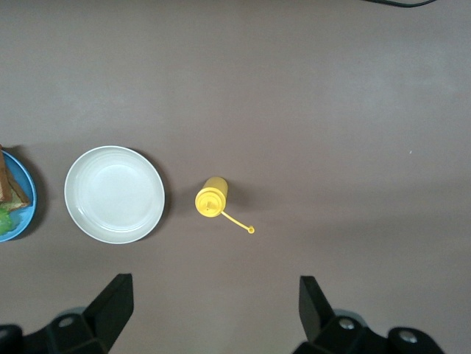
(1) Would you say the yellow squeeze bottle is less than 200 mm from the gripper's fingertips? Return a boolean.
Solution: False
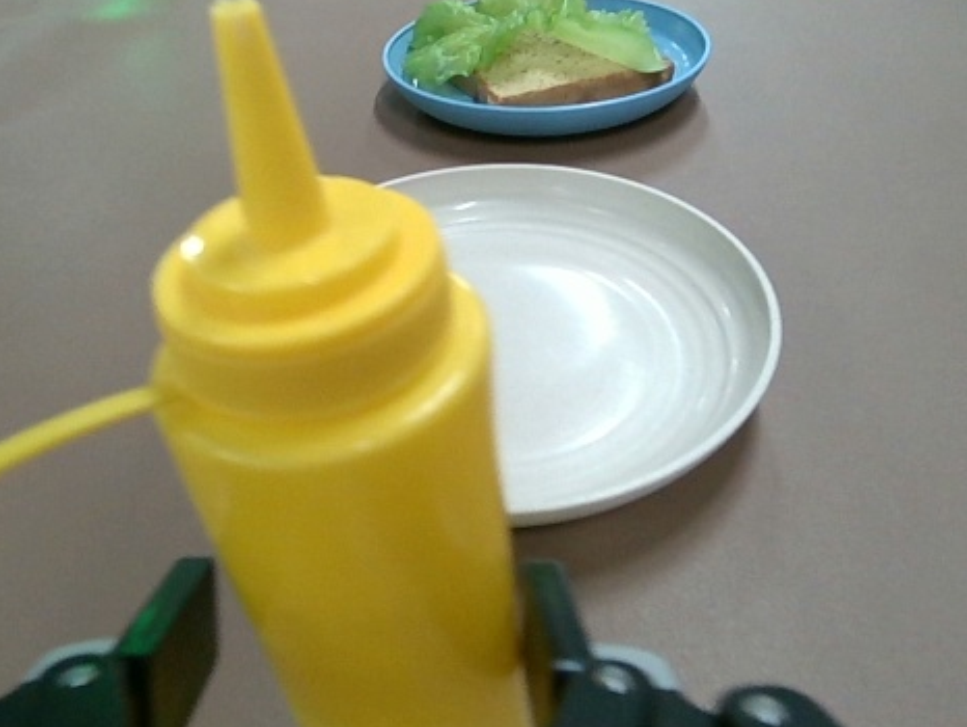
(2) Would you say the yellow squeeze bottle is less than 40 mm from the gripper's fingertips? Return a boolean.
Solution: False
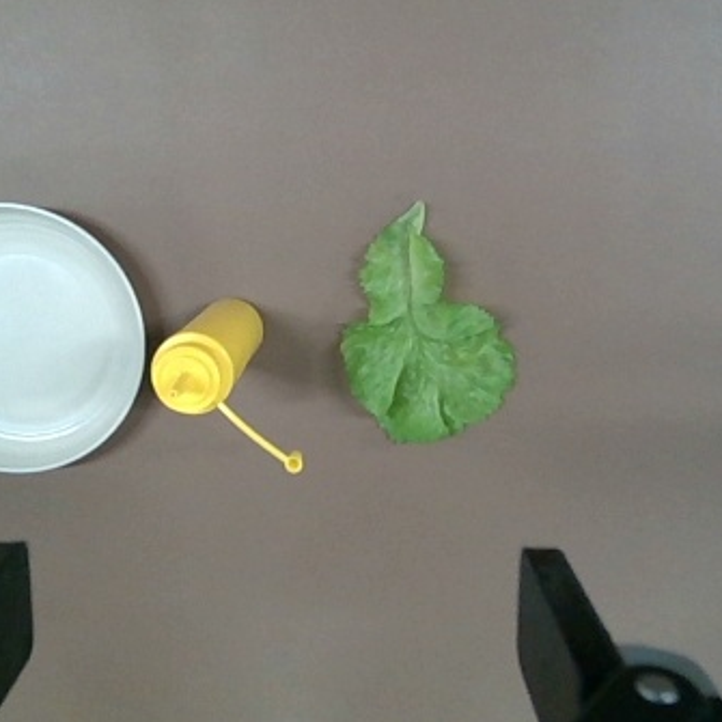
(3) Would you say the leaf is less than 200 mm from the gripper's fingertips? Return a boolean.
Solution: False
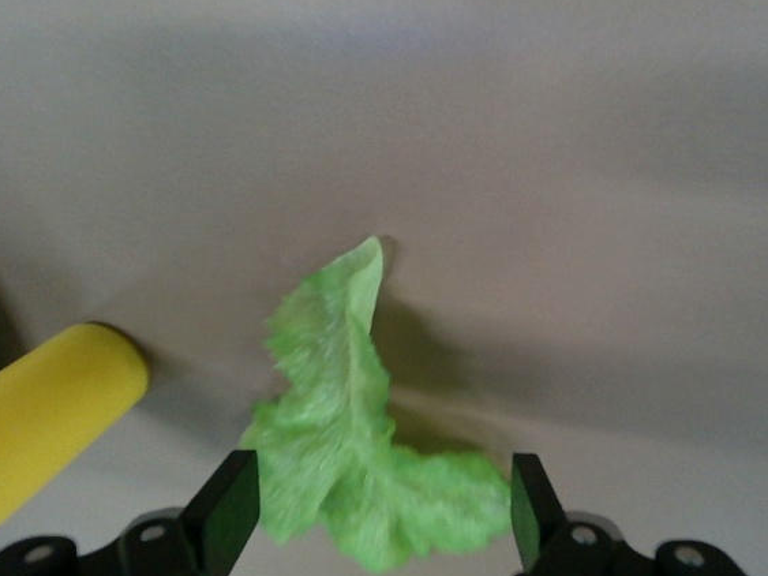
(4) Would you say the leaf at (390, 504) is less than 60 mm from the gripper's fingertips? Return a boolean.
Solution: False
